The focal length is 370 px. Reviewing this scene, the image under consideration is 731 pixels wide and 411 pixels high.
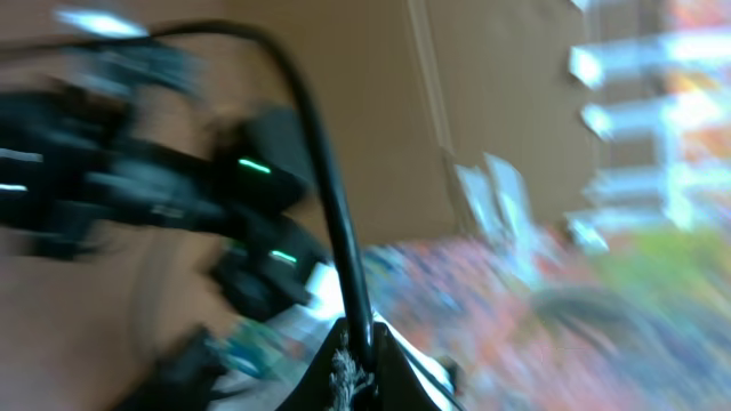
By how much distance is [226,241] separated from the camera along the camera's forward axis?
286mm

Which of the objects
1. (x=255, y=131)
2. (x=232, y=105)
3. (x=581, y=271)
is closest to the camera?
(x=255, y=131)

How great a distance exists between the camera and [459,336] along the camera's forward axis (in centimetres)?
93.1

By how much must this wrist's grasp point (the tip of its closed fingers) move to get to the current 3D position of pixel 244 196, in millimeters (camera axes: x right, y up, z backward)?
(-85, 40, -167)

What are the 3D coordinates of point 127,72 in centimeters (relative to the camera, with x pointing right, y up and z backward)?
(-12.6, 7.0, -19.4)

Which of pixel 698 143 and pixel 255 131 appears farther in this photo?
pixel 698 143

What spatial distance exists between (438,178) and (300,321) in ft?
1.93

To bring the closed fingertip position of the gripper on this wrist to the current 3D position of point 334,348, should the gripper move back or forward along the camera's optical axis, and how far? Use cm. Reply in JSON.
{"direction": "back", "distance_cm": 2.1}

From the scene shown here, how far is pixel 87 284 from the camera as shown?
1.646ft

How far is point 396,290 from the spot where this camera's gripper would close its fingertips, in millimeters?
880

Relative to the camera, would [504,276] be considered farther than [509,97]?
Yes

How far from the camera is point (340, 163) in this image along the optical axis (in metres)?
0.89

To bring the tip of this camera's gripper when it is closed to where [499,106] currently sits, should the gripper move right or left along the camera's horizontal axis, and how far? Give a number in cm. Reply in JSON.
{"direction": "right", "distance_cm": 26.7}

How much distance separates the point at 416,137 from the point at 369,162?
0.407ft

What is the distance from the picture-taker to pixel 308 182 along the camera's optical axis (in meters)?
0.25

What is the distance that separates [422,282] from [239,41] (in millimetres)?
728

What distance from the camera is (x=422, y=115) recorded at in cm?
79.5

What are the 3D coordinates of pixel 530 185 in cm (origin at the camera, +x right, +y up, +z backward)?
(34.3, 4.3, -77.6)

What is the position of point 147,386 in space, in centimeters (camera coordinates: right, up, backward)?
(-31.6, -26.0, -52.9)

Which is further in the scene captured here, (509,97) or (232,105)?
(232,105)

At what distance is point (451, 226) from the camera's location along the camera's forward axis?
2.808 feet

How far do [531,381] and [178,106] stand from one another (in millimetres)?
994

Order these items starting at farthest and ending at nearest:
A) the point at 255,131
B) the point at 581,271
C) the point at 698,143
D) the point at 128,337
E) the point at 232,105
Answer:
1. the point at 232,105
2. the point at 581,271
3. the point at 698,143
4. the point at 128,337
5. the point at 255,131

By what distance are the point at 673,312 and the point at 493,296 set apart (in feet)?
1.16

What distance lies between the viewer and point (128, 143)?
0.22 metres

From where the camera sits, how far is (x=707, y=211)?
0.69m

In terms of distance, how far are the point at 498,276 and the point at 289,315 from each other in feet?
2.22
